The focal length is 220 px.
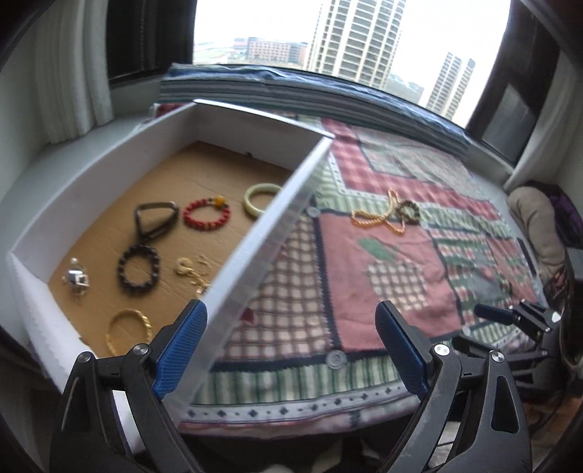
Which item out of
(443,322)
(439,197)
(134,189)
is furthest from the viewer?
(439,197)

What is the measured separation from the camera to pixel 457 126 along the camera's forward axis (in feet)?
2.417

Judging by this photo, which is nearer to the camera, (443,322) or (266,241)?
(266,241)

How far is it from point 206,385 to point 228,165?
1.244ft

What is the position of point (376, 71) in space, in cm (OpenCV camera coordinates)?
(33.6, -65.9, 63.8)

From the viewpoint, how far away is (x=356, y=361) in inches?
8.98

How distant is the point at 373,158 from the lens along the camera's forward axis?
54.9cm

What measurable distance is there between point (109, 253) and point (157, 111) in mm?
503

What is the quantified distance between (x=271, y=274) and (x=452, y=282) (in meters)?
0.330

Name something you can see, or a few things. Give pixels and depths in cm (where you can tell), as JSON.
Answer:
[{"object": "patchwork cloth", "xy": [364, 277], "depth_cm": 31.3}, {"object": "gold bangle", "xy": [128, 329]}, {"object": "dark bead bracelet", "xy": [139, 269]}, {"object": "silver brooch", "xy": [75, 279]}, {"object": "jade bangle", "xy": [261, 195]}, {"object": "beige cushion", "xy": [536, 218]}]

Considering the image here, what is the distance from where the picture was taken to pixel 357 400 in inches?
7.98

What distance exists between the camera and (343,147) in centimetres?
54.8

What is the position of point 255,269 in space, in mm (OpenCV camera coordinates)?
(-34, 29, 226)

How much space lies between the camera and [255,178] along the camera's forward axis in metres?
0.402

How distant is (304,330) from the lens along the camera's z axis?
0.819 ft

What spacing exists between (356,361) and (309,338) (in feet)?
0.210

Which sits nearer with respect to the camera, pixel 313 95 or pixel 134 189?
pixel 134 189

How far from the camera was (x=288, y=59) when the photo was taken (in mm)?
620
